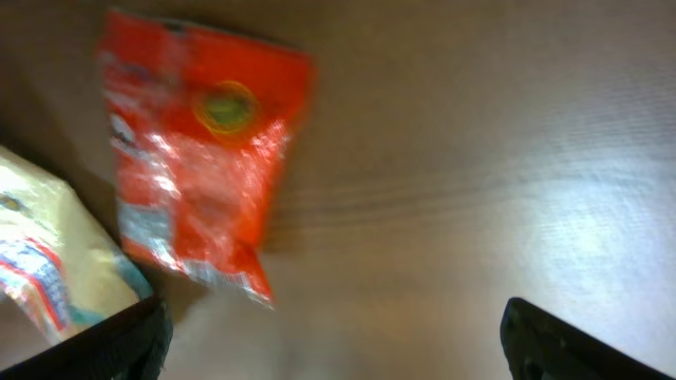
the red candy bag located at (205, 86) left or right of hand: left
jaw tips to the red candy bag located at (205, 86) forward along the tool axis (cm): 10
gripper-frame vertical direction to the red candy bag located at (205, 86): up
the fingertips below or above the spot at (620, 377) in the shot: above
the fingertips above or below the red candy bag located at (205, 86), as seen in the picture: below
